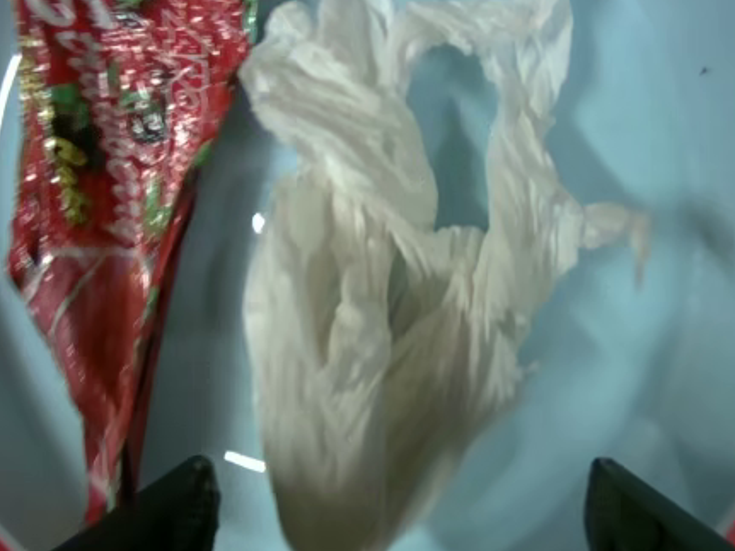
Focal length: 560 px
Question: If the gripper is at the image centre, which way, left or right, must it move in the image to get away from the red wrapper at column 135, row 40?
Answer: Right.

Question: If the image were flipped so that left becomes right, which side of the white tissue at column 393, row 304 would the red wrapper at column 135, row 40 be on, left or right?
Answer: Right.

